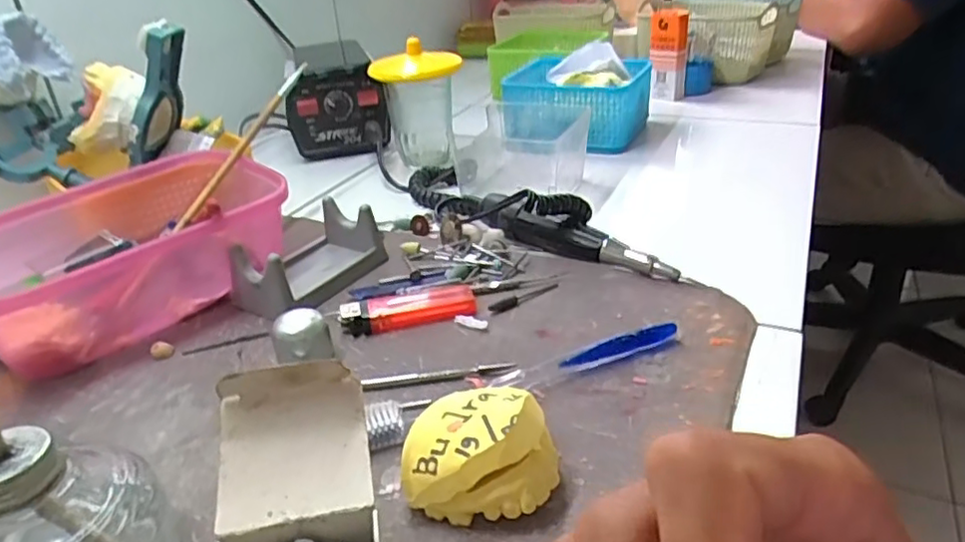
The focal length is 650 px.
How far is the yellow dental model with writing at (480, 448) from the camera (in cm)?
26.9
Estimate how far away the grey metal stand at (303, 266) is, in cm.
43.3
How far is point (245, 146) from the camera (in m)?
0.472
